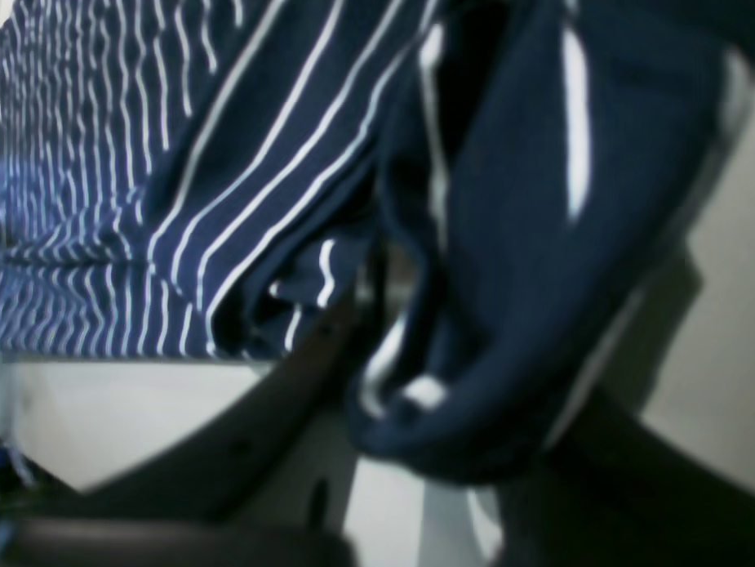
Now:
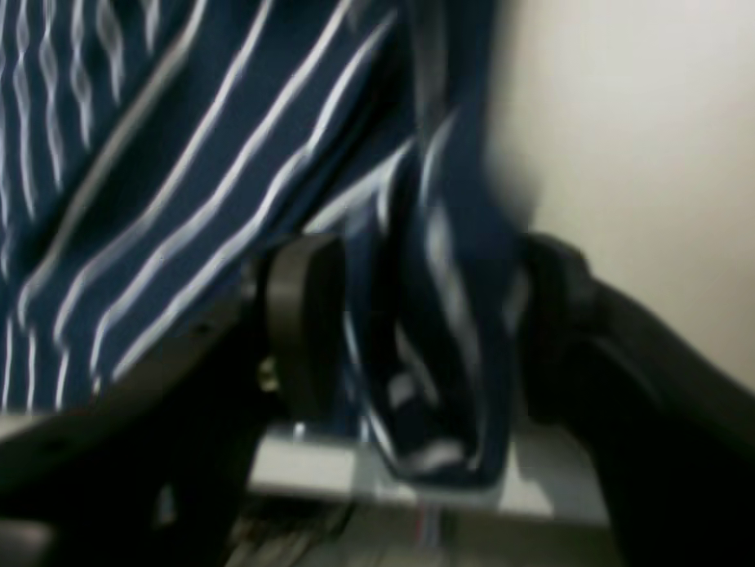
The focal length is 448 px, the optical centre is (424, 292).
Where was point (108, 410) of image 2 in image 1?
on the gripper
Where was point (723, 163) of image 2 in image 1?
out of view
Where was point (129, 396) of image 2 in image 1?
on the gripper
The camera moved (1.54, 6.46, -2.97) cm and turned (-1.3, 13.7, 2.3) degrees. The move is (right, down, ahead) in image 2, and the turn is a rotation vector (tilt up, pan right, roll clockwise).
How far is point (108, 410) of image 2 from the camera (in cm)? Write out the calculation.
Match in image 1: it moves with the camera, so can't triangulate
Depth by eye ≈ 6.1 cm
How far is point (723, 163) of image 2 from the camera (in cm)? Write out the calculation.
Match in image 1: out of view, so can't triangulate
Depth by eye ≈ 12.4 cm
